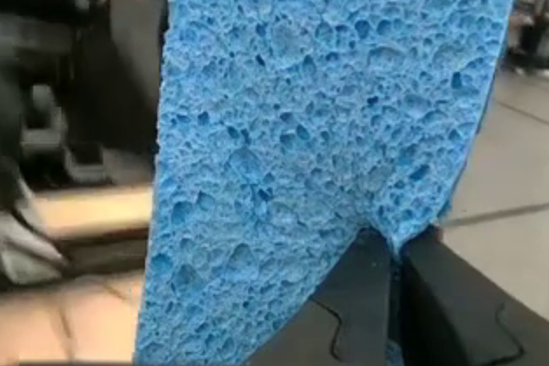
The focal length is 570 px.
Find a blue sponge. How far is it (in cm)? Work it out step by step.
Pixel: (327, 132)
Opposite edges: (159, 107), (476, 136)
Apparent size = sqrt((476 - 159)^2 + (136 - 107)^2) = 318 px
True size ≈ 6.1 cm
Distance = focal length * true size / apparent size = 570 * 6.1 / 318 = 10.9 cm
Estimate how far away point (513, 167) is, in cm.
392.7
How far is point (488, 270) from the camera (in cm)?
253.7
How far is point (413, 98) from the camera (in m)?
0.103
